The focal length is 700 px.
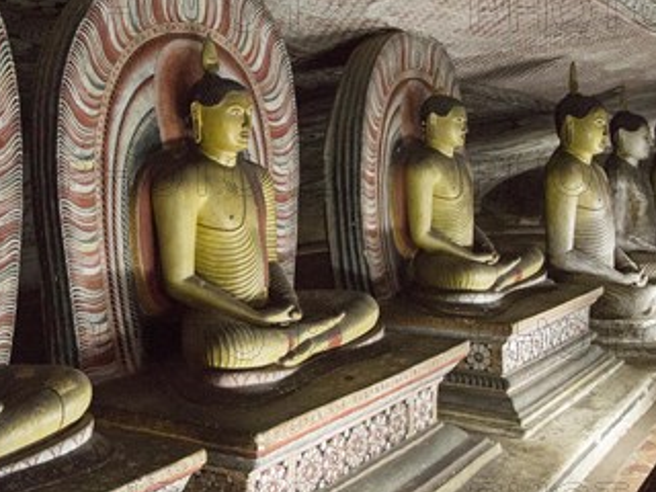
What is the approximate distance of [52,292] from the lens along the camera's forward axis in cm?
266

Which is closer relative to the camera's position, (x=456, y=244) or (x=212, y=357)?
(x=212, y=357)

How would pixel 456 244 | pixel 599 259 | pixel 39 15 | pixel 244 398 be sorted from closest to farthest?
1. pixel 244 398
2. pixel 39 15
3. pixel 456 244
4. pixel 599 259

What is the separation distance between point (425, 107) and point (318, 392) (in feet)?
7.76

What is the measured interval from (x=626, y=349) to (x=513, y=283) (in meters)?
1.33

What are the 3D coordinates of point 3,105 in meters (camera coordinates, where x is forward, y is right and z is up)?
(2.47, -1.19, 0.51)

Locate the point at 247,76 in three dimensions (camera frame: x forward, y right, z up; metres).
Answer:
(3.49, -0.41, 0.85)

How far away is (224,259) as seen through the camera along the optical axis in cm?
289

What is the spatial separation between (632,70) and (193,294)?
18.3 feet

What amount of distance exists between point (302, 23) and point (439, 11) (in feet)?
2.62

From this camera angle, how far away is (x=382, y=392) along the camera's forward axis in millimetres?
2713

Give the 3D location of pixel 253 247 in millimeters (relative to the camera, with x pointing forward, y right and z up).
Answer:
(2974, -322, -4)

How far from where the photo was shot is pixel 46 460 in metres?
1.88

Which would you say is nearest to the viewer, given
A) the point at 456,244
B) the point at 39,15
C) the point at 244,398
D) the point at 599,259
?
the point at 244,398

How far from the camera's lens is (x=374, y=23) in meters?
4.28

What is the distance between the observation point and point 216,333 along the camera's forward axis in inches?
100

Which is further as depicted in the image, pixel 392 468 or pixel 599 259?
pixel 599 259

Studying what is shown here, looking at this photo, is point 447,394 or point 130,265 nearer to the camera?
point 130,265

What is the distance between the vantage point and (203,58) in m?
3.05

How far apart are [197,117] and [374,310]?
1.11 m

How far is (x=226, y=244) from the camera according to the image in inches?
114

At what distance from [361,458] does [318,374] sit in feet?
1.23

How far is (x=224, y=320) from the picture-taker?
2.65 metres
